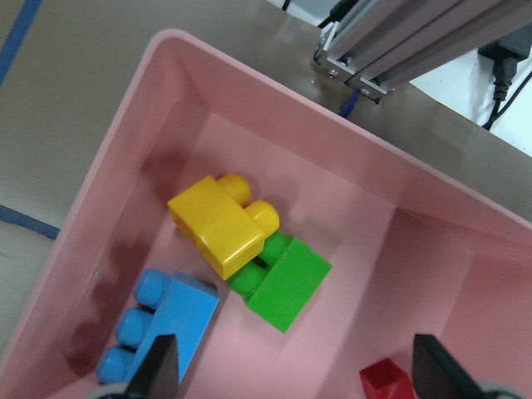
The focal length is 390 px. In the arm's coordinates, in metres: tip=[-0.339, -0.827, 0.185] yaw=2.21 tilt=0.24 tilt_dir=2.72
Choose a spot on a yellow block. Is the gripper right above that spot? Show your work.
Yellow block: pixel (229, 233)
Where the gripper would land: (248, 277)
Offset right in the picture ~ -0.015 m
Offset up in the picture ~ 0.036 m
Picture right, in the arm's axes = (cos(yaw), sin(yaw)) = (cos(2.21), sin(2.21)) = (-0.597, 0.803)
Picture up, in the arm's axes = (-sin(yaw), cos(yaw)) = (-0.803, -0.597)
Move = offset right * picture right + offset up * picture up = -0.015 * (-0.597, 0.803) + 0.036 * (-0.803, -0.597) = (-0.020, -0.034) m
New position = tip + move = (-0.339, -0.827) + (-0.020, -0.034) = (-0.359, -0.861) m
Distance to move = sqrt((-0.020)**2 + (-0.034)**2) = 0.039 m
Lined up (within 0.02 m)? 0.039 >= 0.02, so no
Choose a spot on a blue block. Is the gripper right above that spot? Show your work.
Blue block: pixel (184, 302)
Where the gripper would land: (248, 277)
Offset right in the picture ~ -0.049 m
Offset up in the picture ~ -0.015 m
Picture right, in the arm's axes = (cos(yaw), sin(yaw)) = (cos(2.21), sin(2.21)) = (-0.597, 0.803)
Picture up, in the arm's axes = (-sin(yaw), cos(yaw)) = (-0.803, -0.597)
Move = offset right * picture right + offset up * picture up = -0.049 * (-0.597, 0.803) + (-0.015) * (-0.803, -0.597) = (0.041, -0.030) m
New position = tip + move = (-0.339, -0.827) + (0.041, -0.030) = (-0.298, -0.857) m
Distance to move = sqrt(0.041**2 + (-0.030)**2) = 0.051 m
Lined up (within 0.02 m)? 0.051 >= 0.02, so no
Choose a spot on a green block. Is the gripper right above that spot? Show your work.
Green block: pixel (278, 288)
Where the gripper would land: (248, 277)
Offset right in the picture ~ 0.022 m
Offset up in the picture ~ -0.009 m
Picture right, in the arm's axes = (cos(yaw), sin(yaw)) = (cos(2.21), sin(2.21)) = (-0.597, 0.803)
Picture up, in the arm's axes = (-sin(yaw), cos(yaw)) = (-0.803, -0.597)
Move = offset right * picture right + offset up * picture up = 0.022 * (-0.597, 0.803) + (-0.009) * (-0.803, -0.597) = (-0.006, 0.023) m
New position = tip + move = (-0.339, -0.827) + (-0.006, 0.023) = (-0.345, -0.804) m
Distance to move = sqrt((-0.006)**2 + 0.023**2) = 0.024 m
Lined up (within 0.02 m)? 0.024 >= 0.02, so no
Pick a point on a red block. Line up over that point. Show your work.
Red block: pixel (385, 381)
Where the gripper would land: (248, 277)
Offset right in the picture ~ 0.118 m
Offset up in the picture ~ -0.099 m
Picture right, in the arm's axes = (cos(yaw), sin(yaw)) = (cos(2.21), sin(2.21)) = (-0.597, 0.803)
Picture up, in the arm's axes = (-sin(yaw), cos(yaw)) = (-0.803, -0.597)
Move = offset right * picture right + offset up * picture up = 0.118 * (-0.597, 0.803) + (-0.099) * (-0.803, -0.597) = (0.009, 0.154) m
New position = tip + move = (-0.339, -0.827) + (0.009, 0.154) = (-0.330, -0.673) m
Distance to move = sqrt(0.009**2 + 0.154**2) = 0.154 m
Lined up already (within 0.02 m)? 0.154 >= 0.02, so no
